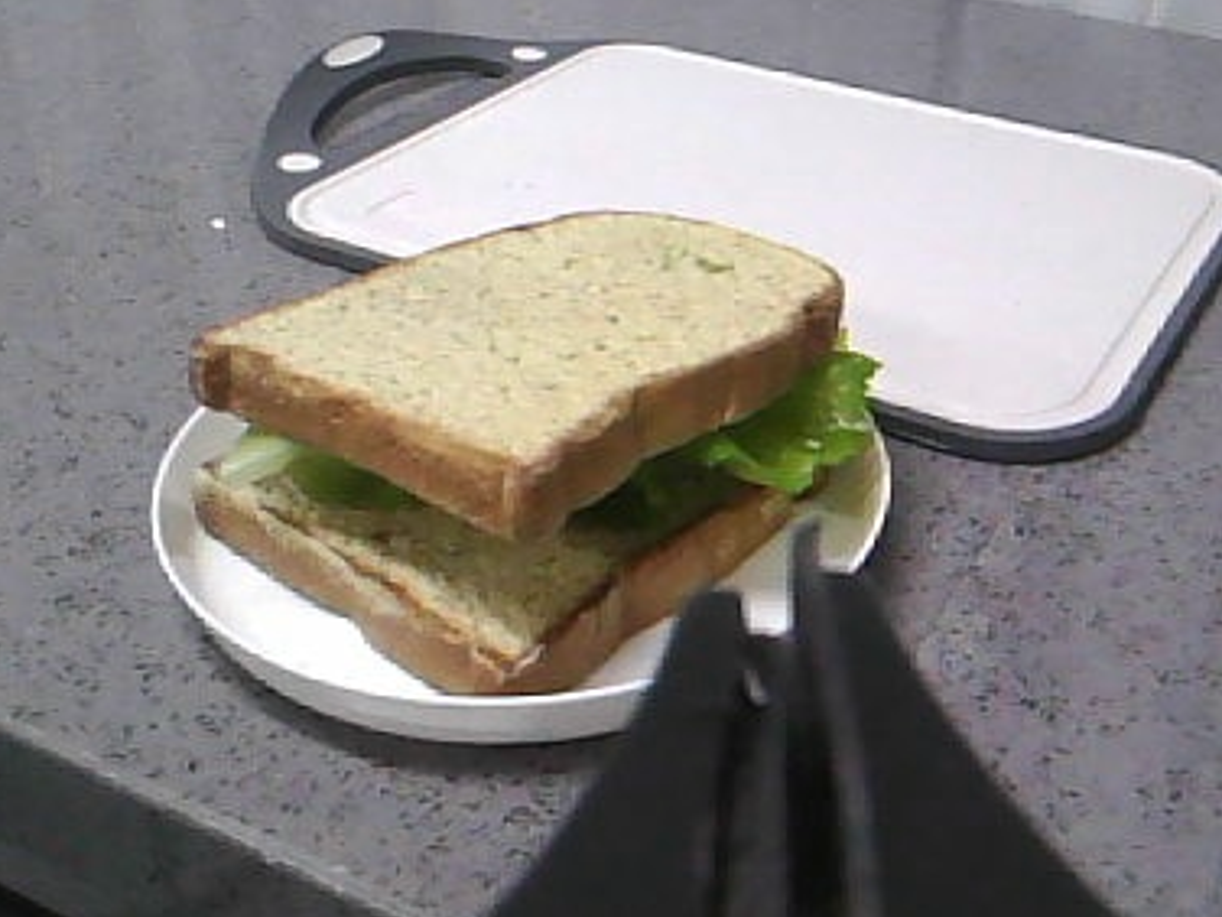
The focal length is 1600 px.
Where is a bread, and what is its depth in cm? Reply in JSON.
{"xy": [511, 369], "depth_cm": 36.3}
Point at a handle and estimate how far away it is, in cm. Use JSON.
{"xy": [381, 60], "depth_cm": 68.0}
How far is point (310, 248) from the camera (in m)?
0.555
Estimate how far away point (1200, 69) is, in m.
0.768
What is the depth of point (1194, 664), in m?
0.382
